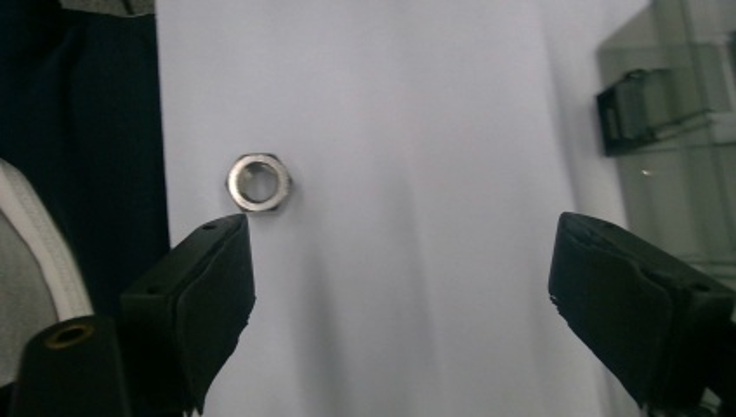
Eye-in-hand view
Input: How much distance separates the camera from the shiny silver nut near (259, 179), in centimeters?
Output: About 14.4 cm from the camera.
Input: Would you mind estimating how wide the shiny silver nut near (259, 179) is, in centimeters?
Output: The shiny silver nut near (259, 179): about 2.3 cm.
